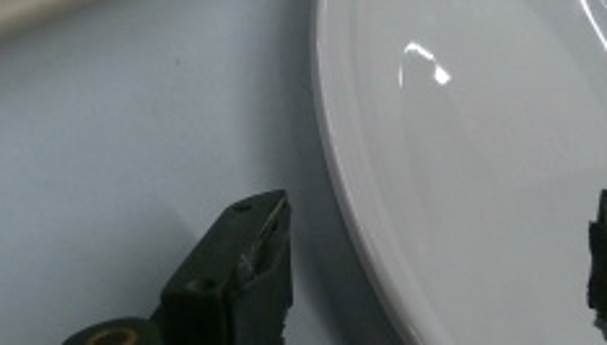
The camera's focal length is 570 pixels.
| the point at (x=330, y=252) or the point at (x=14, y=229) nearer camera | The point at (x=14, y=229) |
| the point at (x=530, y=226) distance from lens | 0.179m |
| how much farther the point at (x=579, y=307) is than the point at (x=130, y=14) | 0.058m |
